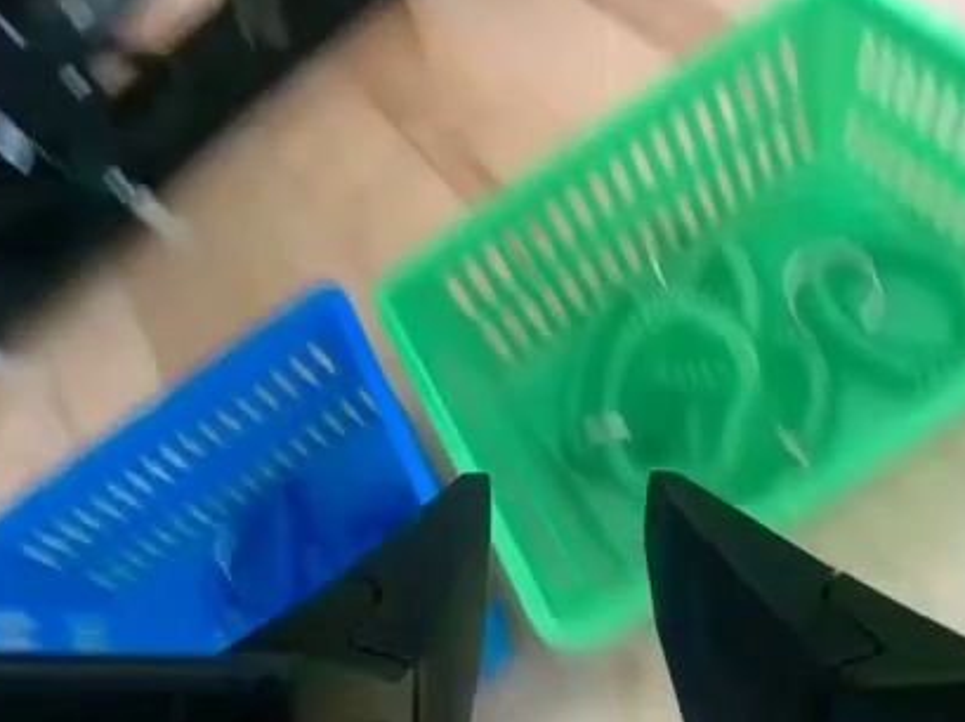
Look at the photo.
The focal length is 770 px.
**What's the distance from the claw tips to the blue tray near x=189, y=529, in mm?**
The blue tray near x=189, y=529 is 188 mm away.

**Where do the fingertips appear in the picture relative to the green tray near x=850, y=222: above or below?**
The fingertips appear below the green tray near x=850, y=222 in the picture.

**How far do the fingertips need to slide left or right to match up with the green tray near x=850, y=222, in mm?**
Best guess: 91 mm right.

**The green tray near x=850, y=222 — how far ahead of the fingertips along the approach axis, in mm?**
Around 128 mm to go.

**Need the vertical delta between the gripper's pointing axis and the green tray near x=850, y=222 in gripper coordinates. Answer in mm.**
Moving 20 mm up aligns it.

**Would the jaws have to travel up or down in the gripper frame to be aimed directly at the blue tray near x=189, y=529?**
You'd move down.

